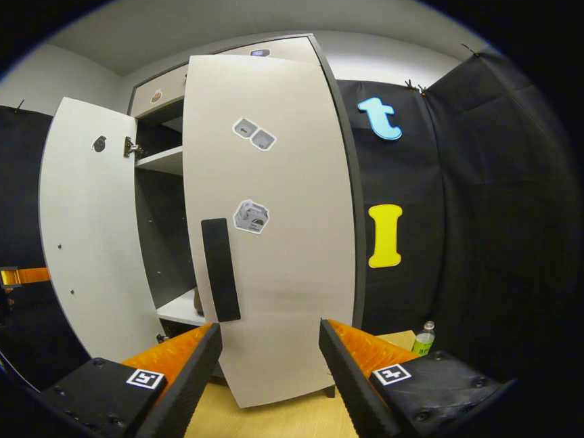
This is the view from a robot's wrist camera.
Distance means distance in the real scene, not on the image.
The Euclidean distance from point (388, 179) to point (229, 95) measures eighty-six centimetres.
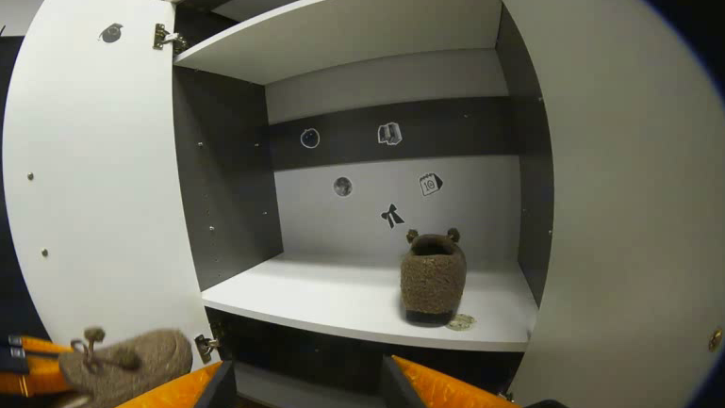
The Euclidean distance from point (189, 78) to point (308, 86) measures twenty-six centimetres.
